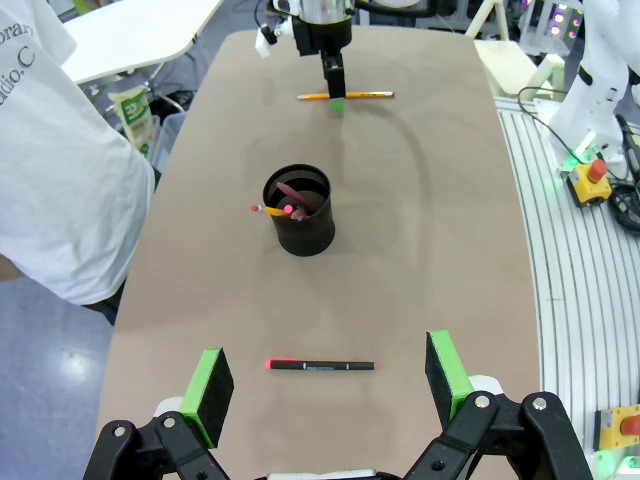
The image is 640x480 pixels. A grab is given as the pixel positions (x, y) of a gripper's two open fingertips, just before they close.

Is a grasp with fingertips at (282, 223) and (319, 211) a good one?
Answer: No

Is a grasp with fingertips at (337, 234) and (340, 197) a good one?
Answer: No

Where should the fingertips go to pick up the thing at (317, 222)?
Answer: [[266, 229], [335, 205]]

